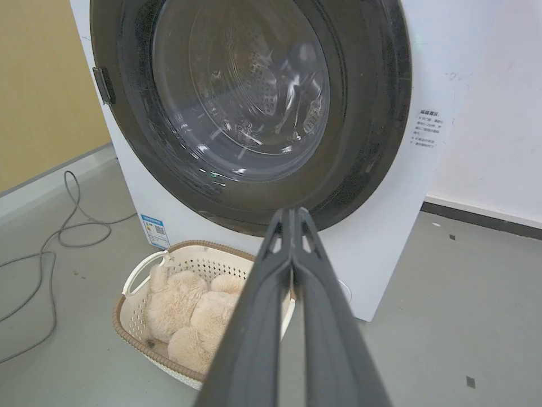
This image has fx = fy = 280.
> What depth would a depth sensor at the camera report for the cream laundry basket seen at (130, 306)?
That's 52.3cm.
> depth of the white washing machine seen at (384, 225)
43.8cm from the camera.
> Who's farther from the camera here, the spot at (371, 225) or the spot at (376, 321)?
The spot at (376, 321) is farther.
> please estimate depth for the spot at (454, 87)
Around 29.7cm.
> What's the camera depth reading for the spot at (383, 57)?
The depth is 28.0cm.
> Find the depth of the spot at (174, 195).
About 55.2cm.
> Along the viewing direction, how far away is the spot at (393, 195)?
That's 40.2cm.
